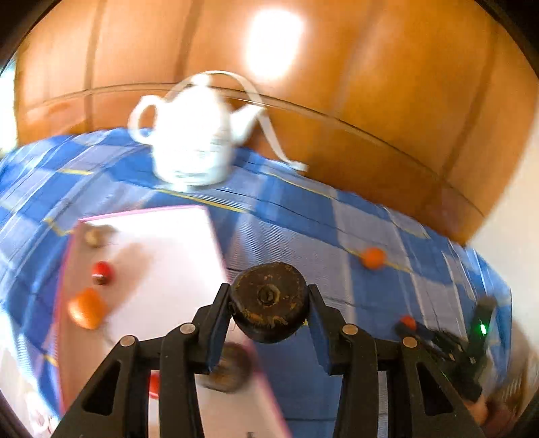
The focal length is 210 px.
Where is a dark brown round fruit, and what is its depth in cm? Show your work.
Location: (268, 295)
Opposite edges: (231, 309), (308, 296)
Size in the image = sqrt((308 - 231)^2 + (309 - 296)^2) = 78 px
Physical size: about 3.9 cm
Depth = focal length * physical size / size in the image = 210 * 3.9 / 78 = 10.5 cm
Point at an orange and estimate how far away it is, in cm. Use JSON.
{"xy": [373, 257], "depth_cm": 30.6}
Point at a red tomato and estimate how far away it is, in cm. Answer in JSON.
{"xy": [101, 271], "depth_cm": 17.0}
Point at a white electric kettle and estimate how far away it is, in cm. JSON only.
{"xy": [193, 137], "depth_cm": 27.9}
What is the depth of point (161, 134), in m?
0.281
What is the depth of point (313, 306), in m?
0.093
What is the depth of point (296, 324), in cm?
9.5
